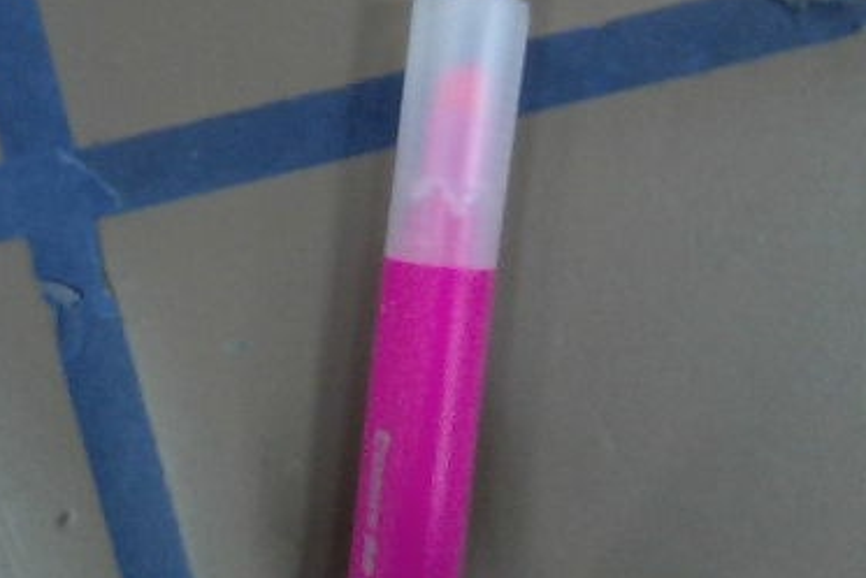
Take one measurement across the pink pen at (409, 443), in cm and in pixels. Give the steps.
True span ≈ 1.5 cm
Edge pixels: (363, 438), (473, 450)
Span in pixels = √((473 − 363)² + (450 − 438)²) = 111 px
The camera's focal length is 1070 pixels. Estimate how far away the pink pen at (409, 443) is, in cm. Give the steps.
Distance = focal length × true span / span in pixels = 1070 × 1.5 / 111 = 14.5 cm
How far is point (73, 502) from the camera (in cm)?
15.8
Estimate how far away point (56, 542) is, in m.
0.159
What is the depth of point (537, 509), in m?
0.162
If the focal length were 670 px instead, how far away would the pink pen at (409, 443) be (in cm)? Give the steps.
Distance = focal length × true span / span in pixels = 670 × 1.5 / 111 = 9.1 cm
